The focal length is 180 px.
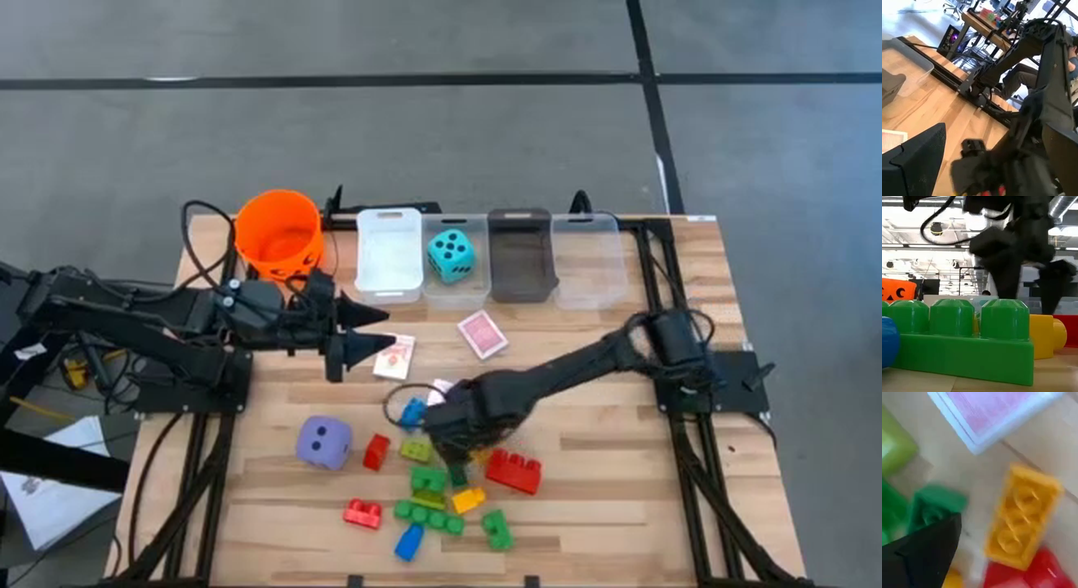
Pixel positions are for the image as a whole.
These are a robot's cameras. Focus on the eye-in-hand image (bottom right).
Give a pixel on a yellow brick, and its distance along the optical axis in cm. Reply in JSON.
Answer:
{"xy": [1022, 518], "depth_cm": 10.6}

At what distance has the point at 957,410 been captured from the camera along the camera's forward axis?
9.2cm

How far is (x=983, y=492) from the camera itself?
0.419ft

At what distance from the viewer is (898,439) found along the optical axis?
0.369ft

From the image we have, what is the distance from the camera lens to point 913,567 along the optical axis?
68 millimetres

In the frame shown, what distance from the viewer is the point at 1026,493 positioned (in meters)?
0.101

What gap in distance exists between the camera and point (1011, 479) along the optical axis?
9.8 cm

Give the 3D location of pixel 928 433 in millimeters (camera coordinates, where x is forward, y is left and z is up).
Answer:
(121, 32, 36)

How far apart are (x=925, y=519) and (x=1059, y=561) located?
108 millimetres

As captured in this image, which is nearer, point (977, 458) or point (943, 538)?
point (943, 538)

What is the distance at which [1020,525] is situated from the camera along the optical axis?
0.107 meters

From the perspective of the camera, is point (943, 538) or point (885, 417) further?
point (885, 417)

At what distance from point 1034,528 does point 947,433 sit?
0.082 m

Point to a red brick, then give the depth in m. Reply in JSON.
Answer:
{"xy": [1023, 574], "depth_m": 0.115}

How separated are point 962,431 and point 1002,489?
4.8 centimetres

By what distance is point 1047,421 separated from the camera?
10.0cm

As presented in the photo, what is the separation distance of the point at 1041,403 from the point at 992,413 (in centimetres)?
2.5

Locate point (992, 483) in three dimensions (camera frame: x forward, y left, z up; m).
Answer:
(0.123, -0.009, 0.004)
